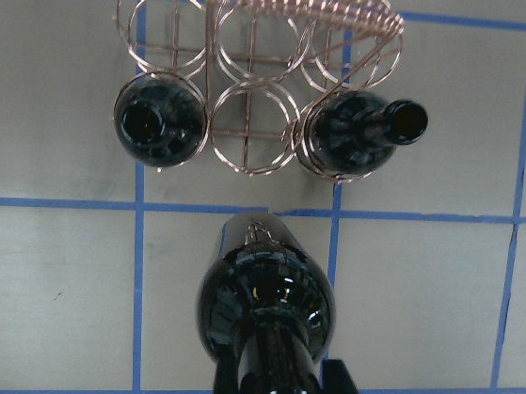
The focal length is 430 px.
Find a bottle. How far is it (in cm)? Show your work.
Position in the image: (353, 132)
Opposite edges: (359, 175), (370, 93)
Apparent size = sqrt((370 - 359)^2 + (175 - 93)^2) = 83 px
Real size ≈ 7.0 cm
Depth = focal length * real size / apparent size = 430 * 7.0 / 83 = 36.3 cm
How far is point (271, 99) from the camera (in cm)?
50.9
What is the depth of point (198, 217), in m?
0.52
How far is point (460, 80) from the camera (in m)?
0.53
